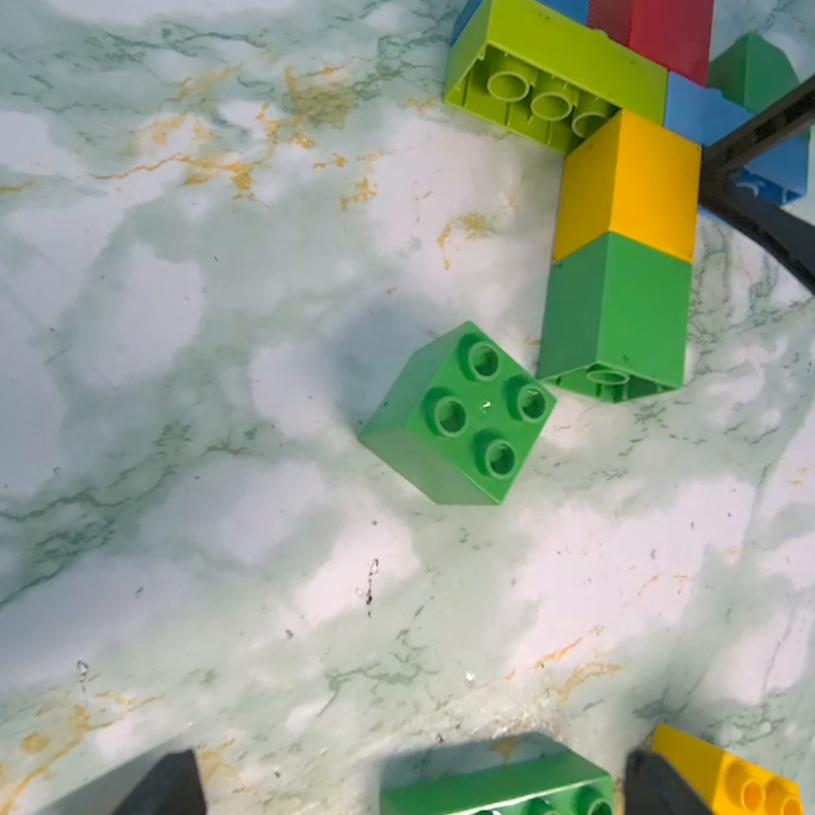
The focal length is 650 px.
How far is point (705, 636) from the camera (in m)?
0.23
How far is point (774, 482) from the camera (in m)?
0.25
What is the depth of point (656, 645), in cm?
21.9
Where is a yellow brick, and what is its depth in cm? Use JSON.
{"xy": [630, 174], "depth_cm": 19.6}
